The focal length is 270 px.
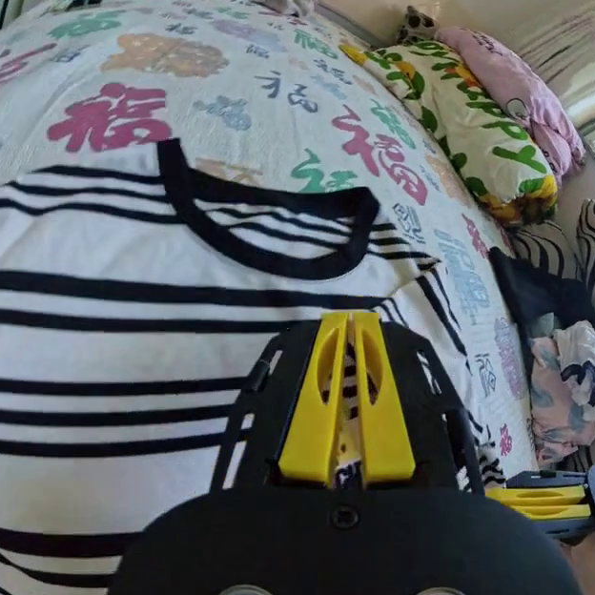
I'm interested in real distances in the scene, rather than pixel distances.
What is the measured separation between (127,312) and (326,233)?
0.18m

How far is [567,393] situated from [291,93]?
0.77m

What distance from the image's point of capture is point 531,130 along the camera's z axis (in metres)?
0.58

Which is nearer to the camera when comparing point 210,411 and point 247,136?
point 210,411

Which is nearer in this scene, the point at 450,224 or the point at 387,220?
the point at 387,220

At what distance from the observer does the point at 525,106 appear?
52.4 cm

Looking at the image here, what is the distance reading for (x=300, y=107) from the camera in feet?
1.15

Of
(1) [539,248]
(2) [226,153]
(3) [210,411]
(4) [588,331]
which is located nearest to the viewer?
(3) [210,411]

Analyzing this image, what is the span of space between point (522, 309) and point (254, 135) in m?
0.58

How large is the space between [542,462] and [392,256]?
1.785 feet

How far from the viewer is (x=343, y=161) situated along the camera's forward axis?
33.5 cm

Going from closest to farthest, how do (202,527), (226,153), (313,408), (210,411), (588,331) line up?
(202,527)
(313,408)
(210,411)
(226,153)
(588,331)

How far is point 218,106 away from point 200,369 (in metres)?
0.29

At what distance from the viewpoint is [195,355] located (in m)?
0.16

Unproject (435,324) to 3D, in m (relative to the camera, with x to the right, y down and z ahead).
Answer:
(0.151, 0.030, 0.269)

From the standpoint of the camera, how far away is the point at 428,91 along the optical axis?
2.242ft

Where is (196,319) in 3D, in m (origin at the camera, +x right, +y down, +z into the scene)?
(-0.064, 0.014, 0.168)

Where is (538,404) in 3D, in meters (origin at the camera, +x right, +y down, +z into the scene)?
(0.471, 0.219, 0.365)

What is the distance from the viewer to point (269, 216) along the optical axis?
8.80 inches

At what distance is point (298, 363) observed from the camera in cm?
9.2

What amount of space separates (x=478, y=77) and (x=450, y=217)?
30.69 inches

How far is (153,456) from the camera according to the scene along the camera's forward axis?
4.82 inches

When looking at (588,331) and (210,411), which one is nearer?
(210,411)
